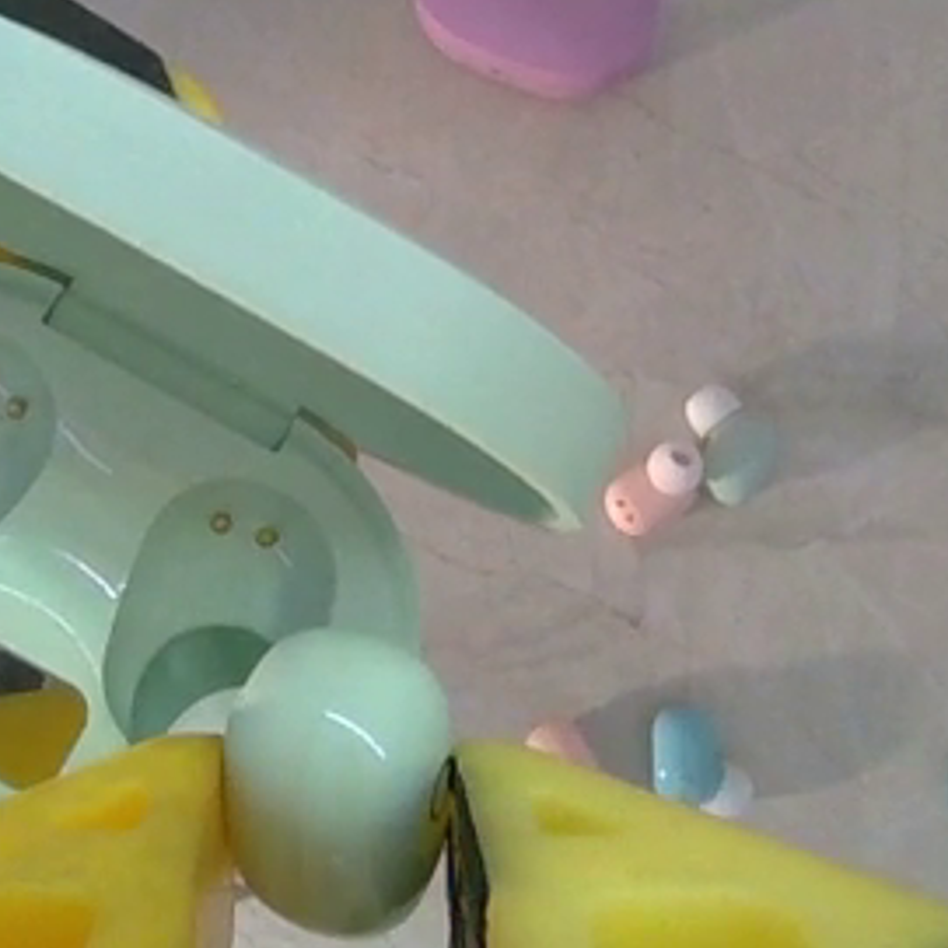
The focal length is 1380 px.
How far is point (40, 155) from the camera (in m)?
0.076
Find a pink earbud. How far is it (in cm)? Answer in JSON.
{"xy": [659, 491], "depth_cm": 31.1}
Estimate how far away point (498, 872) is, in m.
0.071
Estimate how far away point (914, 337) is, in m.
0.325
